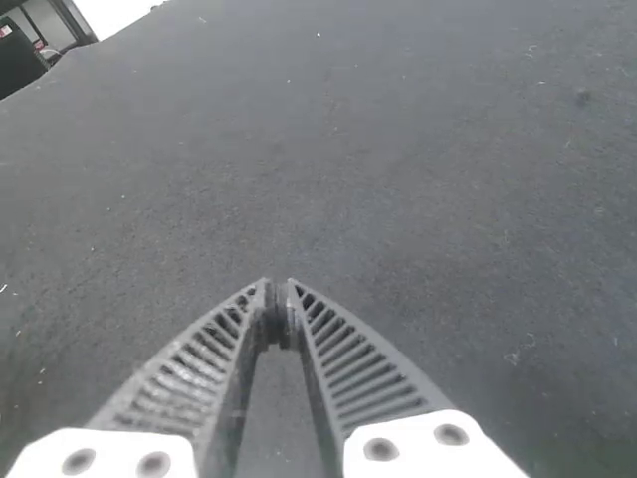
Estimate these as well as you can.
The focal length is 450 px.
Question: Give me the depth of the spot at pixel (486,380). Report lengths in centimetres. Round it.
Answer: Around 17 centimetres.

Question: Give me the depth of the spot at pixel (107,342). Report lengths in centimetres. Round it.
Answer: Around 22 centimetres.

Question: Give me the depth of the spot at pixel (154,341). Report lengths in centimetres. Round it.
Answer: Around 22 centimetres.

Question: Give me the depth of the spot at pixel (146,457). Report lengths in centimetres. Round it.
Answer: Around 7 centimetres.

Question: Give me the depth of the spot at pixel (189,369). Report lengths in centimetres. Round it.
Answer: Around 10 centimetres.

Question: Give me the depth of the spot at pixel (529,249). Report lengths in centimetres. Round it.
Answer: Around 19 centimetres.

